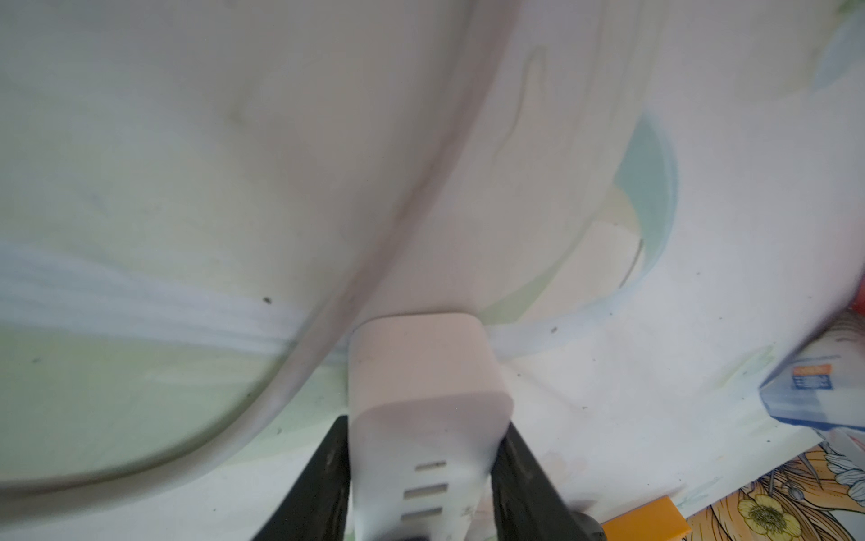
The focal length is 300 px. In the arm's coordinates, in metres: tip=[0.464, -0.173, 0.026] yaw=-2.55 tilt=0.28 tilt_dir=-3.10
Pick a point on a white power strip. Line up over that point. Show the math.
White power strip: pixel (430, 404)
Going straight down, the gripper lands at: (423, 433)
Offset right in the picture: about 0.000 m
Offset up in the picture: about 0.032 m
Picture right, in the arm's axes = (cos(yaw), sin(yaw)) = (cos(-2.55), sin(-2.55)) = (-0.830, -0.558)
Picture up, in the arm's axes = (-sin(yaw), cos(yaw)) = (0.558, -0.830)
Move = offset right * picture right + offset up * picture up = 0.000 * (-0.830, -0.558) + 0.032 * (0.558, -0.830) = (0.018, -0.027) m
New position = tip + move = (0.464, -0.173) + (0.018, -0.027) = (0.482, -0.200) m
Distance to move = sqrt(0.018^2 + (-0.027)^2) = 0.032 m
Already lined up (within 0.02 m)? 0.032 >= 0.02, so no
